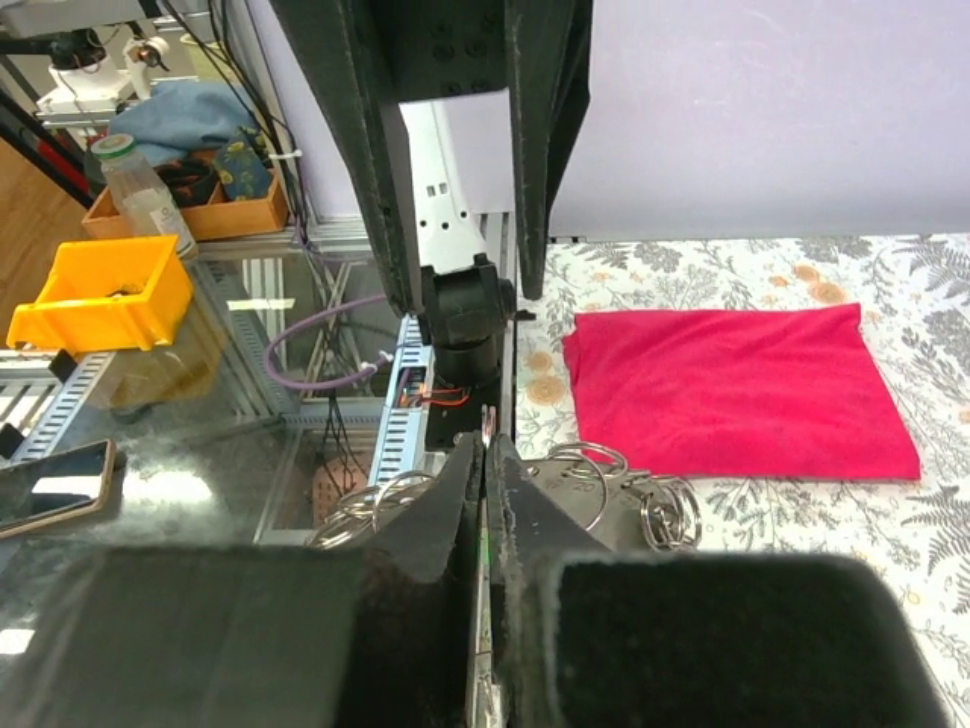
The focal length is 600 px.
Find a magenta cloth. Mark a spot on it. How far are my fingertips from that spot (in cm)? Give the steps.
Where the fingertips would meet: pixel (487, 445), depth ≈ 14.9 cm
Magenta cloth: pixel (699, 393), depth ≈ 56.8 cm
Ahead = object depth − fingertip depth = 56.8 − 14.9 = 41.9 cm
Right of the fingertips ≈ 20.1 cm
Down from the fingertips ≈ 0.3 cm
Total distance = √(ahead² + right² + down²) = √(41.9² + 20.1² + 0.3²) = 46.5 cm
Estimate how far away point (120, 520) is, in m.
0.534
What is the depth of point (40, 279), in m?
1.917
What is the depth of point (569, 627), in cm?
3.2
